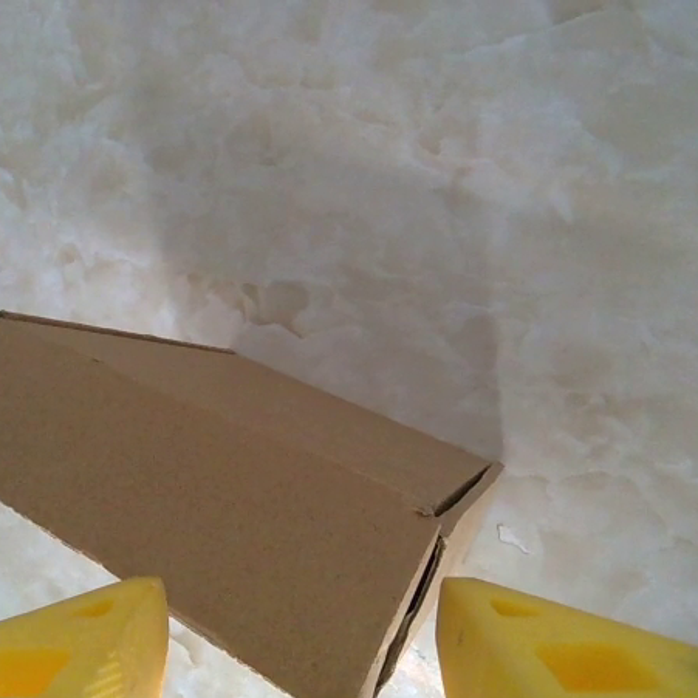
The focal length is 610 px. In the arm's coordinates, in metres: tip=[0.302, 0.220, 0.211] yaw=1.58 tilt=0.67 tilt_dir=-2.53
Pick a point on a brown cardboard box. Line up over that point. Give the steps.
Brown cardboard box: pixel (301, 522)
Where the gripper would land: (372, 561)
Error right in the image ≈ -0.017 m
Error up in the image ≈ 0.007 m
Image right, in the arm's axes = (cos(yaw), sin(yaw)) = (cos(1.58), sin(1.58)) = (-0.009, 1.000)
Image up, in the arm's axes = (-sin(yaw), cos(yaw)) = (-1.000, -0.009)
Move = error right × image right + error up × image up = -0.017 × (-0.009, 1.000) + 0.007 × (-1.000, -0.009) = (-0.007, -0.017) m
Goal = tip + move = (0.302, 0.220) + (-0.007, -0.017) = (0.295, 0.203) m
Length of the move = √((-0.007)² + (-0.017)²) = 0.018 m
Lined up before moving (within 0.02 m)? 0.018 < 0.02, so yes
